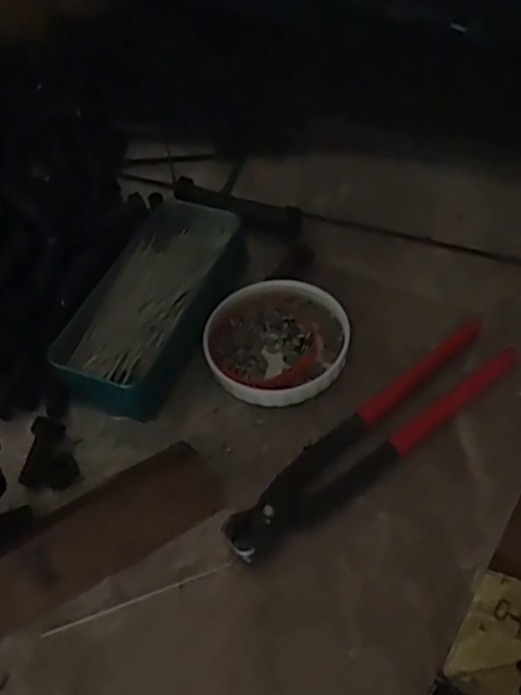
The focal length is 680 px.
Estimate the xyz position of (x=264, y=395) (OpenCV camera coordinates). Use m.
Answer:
(0.003, 0.028, 0.392)

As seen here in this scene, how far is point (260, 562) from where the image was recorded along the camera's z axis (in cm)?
34.2

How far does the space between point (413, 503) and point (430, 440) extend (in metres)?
0.04

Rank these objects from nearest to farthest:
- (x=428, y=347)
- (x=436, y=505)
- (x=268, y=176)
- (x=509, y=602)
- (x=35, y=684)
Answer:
(x=35, y=684)
(x=436, y=505)
(x=428, y=347)
(x=268, y=176)
(x=509, y=602)

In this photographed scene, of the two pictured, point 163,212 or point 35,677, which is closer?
point 35,677

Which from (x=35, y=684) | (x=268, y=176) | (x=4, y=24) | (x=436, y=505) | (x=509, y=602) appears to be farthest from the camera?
(x=509, y=602)

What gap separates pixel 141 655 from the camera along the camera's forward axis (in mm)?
322

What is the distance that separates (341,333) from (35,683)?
0.814 ft

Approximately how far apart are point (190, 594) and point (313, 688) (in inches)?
2.90

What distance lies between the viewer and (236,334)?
1.394 ft

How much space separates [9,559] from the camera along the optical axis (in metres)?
0.33

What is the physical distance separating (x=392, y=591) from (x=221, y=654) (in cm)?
8.7

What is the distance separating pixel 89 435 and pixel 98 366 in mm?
41

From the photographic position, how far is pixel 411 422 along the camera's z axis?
0.38m

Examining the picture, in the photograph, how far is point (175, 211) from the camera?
46.7 cm

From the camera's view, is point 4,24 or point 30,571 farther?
point 4,24

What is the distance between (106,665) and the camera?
0.32m

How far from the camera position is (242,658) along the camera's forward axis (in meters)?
0.32

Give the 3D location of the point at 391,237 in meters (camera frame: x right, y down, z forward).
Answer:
(0.092, -0.078, 0.475)

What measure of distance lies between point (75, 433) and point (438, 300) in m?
0.25

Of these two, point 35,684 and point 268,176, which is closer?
point 35,684

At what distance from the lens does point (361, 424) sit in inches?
14.92

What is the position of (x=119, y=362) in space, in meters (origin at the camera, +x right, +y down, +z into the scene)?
(-0.084, 0.009, 0.406)
